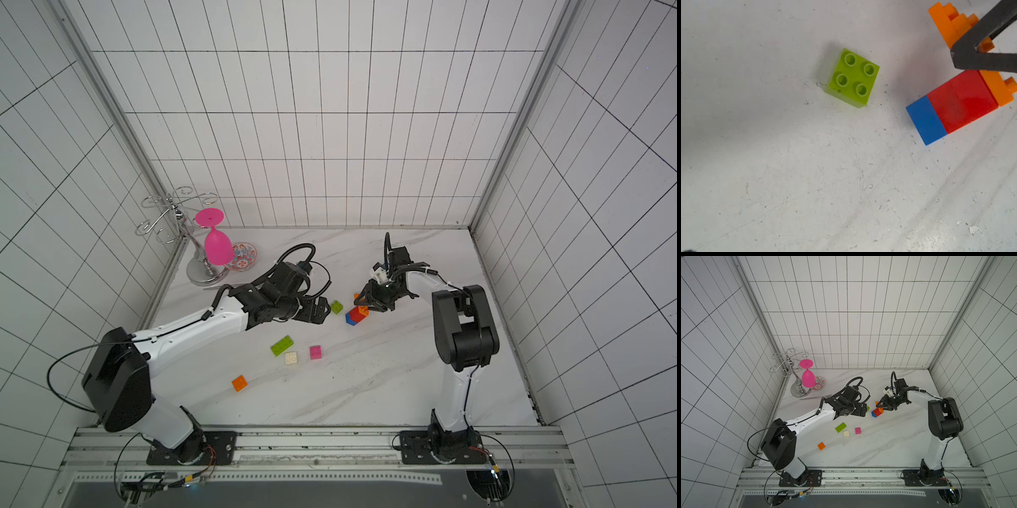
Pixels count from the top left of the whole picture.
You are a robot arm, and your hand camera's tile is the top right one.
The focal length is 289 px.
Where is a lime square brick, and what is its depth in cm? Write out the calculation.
Position in the image: (852, 77)
Edge pixels: (844, 100), (863, 58)
Apparent size = √((863 − 844)² + (100 − 58)²) = 46 px
Real size ≈ 3.4 cm
Depth = focal length × real size / apparent size = 289 × 3.4 / 46 = 21.4 cm
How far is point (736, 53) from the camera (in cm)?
20.8
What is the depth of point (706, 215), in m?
0.19
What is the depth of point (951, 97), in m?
0.21
